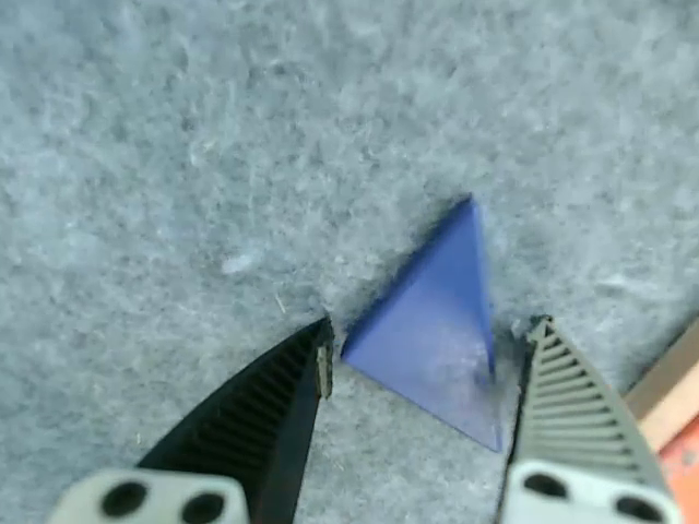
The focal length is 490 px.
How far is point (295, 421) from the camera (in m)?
0.100
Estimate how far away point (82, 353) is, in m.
0.120
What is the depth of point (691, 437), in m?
0.117
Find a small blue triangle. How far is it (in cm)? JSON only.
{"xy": [423, 341], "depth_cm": 11.1}
